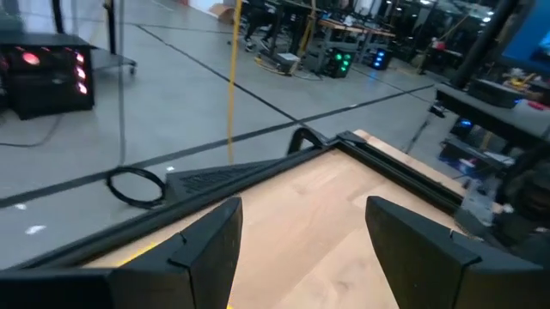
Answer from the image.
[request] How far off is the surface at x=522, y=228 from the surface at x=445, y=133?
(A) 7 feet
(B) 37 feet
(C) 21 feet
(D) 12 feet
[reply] (D) 12 feet
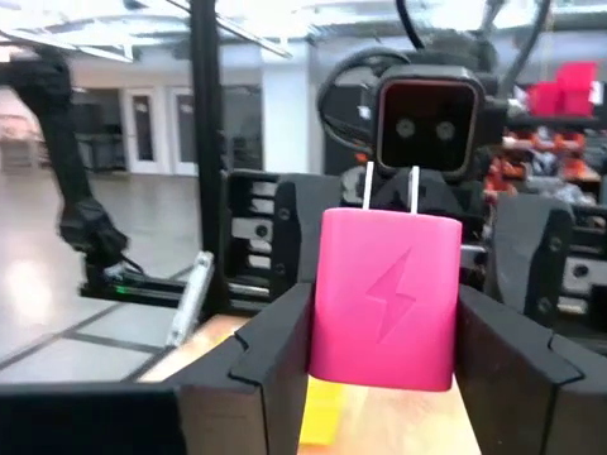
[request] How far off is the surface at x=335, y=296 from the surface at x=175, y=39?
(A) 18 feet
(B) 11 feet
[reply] (A) 18 feet
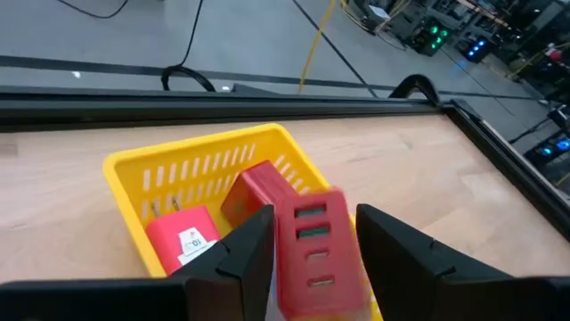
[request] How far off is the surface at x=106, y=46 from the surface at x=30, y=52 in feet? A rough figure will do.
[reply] 1 foot
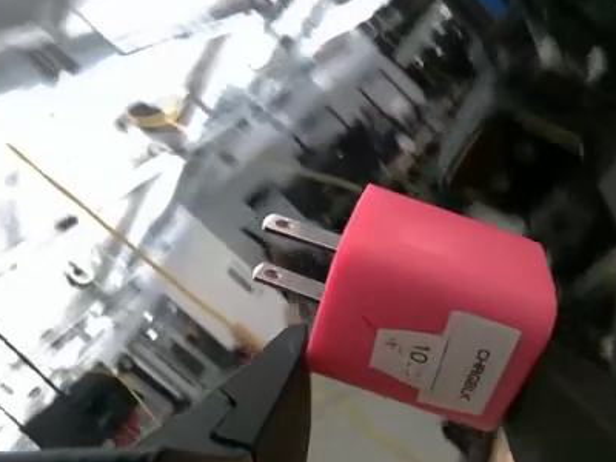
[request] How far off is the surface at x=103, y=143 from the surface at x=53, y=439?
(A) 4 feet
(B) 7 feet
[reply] (B) 7 feet
